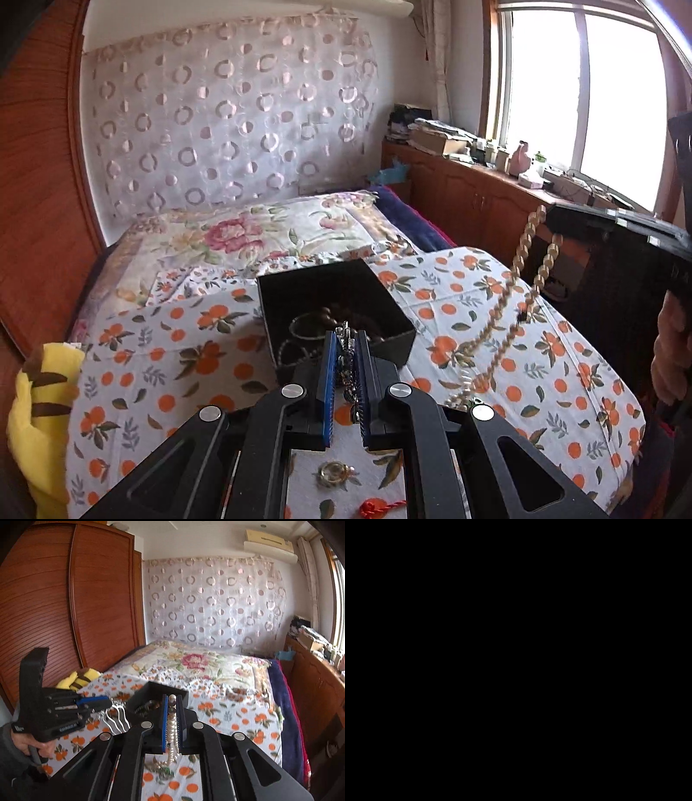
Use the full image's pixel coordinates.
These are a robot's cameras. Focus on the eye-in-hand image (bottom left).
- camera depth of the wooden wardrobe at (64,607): 63.5 centimetres
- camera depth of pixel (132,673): 96.6 centimetres
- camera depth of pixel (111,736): 6.6 centimetres
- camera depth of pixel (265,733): 24.6 centimetres
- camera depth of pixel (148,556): 173.9 centimetres
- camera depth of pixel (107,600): 96.7 centimetres
